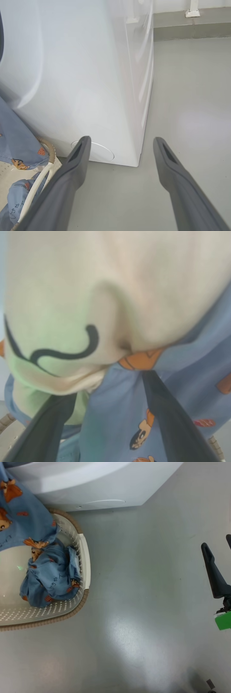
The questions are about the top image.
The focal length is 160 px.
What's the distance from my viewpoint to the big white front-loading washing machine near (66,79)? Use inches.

8.7 in.

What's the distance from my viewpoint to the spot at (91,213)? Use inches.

14.2 in.

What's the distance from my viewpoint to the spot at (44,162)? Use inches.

14.2 in.

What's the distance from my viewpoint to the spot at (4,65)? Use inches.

10.0 in.

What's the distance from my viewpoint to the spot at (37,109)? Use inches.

11.7 in.

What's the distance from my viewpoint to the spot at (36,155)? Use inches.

13.7 in.

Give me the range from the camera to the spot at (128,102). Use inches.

9.5 in.

